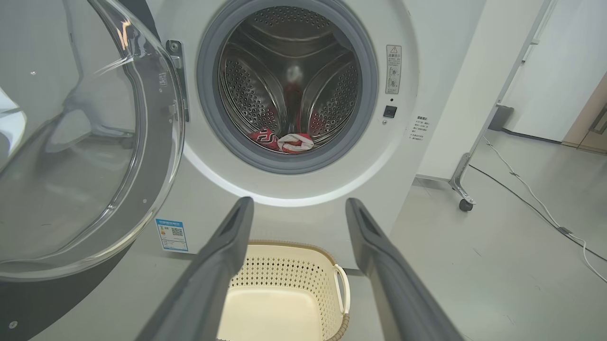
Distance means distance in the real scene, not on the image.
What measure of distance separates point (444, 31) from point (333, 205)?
39.0cm

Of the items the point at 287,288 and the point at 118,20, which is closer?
the point at 118,20

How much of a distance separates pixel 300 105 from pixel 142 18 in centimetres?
30.4

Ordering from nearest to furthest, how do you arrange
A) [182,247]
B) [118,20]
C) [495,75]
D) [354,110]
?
1. [118,20]
2. [354,110]
3. [182,247]
4. [495,75]

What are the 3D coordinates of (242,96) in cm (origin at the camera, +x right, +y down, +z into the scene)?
(-12.9, -17.9, 48.3)

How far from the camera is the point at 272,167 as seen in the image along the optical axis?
0.516 meters

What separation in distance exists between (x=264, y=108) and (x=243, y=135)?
76mm

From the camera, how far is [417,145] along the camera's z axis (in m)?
0.460

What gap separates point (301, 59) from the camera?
0.475m

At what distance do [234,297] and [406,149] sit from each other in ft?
1.659

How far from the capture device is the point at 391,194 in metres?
0.526

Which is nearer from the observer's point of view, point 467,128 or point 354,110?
point 354,110

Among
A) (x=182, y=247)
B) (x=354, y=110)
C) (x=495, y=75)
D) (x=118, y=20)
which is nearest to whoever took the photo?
(x=118, y=20)

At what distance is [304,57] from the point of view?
1.545 ft

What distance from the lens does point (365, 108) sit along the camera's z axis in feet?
1.438

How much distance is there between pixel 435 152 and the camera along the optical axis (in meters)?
1.120

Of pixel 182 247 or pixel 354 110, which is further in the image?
pixel 182 247

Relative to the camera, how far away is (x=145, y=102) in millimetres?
309

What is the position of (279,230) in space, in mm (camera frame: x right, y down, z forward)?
(-63, 129, 609)

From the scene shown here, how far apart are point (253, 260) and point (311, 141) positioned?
314 millimetres

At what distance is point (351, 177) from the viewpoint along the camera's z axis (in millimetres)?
506

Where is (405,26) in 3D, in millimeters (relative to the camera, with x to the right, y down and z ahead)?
(165, -252, 365)

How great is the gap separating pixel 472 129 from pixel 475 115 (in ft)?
0.221
